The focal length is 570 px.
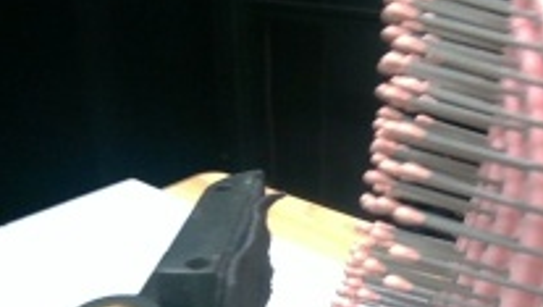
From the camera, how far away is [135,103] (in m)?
1.35

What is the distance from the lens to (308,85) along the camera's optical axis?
156.6 centimetres

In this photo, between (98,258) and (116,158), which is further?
(116,158)

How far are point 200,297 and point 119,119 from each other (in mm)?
1308

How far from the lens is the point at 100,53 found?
1271mm

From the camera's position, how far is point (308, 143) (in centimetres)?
162.4

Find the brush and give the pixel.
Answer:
[497,205]

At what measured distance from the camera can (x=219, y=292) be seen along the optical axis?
7.5 cm

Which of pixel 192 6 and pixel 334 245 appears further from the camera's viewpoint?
pixel 192 6

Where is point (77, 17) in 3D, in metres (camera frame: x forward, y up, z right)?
(1.221, 0.275, -0.387)

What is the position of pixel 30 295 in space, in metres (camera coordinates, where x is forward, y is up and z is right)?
(0.403, -0.097, -0.162)

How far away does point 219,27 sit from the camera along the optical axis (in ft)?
4.60

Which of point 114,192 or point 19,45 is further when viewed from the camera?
point 19,45

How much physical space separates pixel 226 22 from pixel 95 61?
12.15 inches

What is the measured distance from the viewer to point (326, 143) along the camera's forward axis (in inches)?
65.49

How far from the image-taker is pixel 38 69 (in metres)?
1.19

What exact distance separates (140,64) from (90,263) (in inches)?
37.53

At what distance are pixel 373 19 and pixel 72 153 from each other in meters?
0.70
